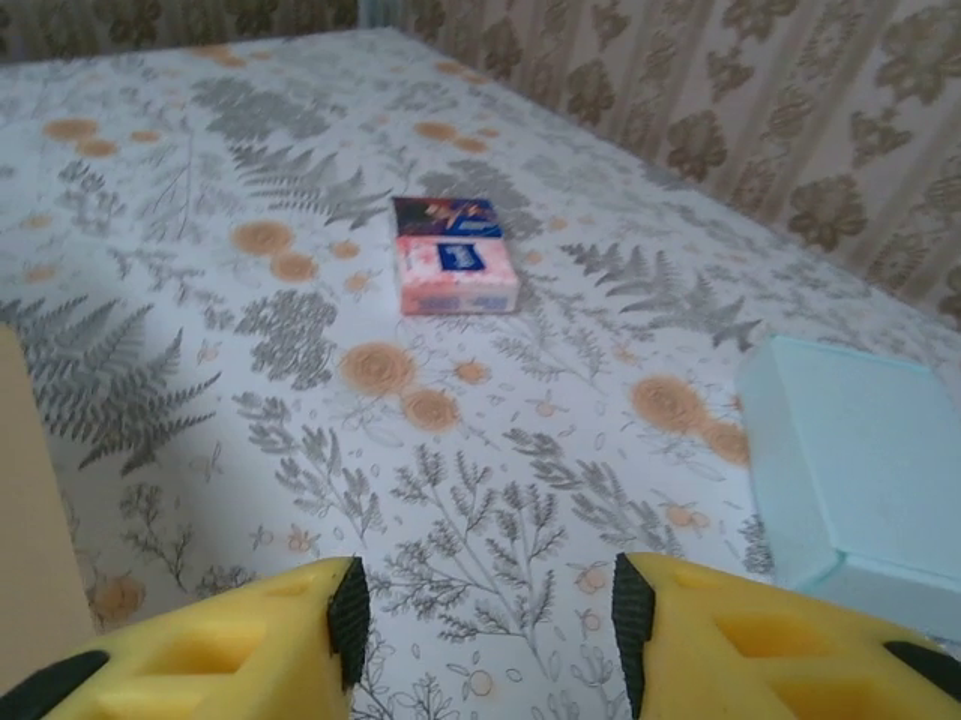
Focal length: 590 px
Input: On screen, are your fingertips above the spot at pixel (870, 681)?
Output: yes
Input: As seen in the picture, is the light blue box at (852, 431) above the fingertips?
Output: yes
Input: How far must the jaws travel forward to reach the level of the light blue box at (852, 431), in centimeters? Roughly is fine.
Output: 18 centimeters
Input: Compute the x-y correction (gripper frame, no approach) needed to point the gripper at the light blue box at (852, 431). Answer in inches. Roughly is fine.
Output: 7 inches to the right, 3 inches down
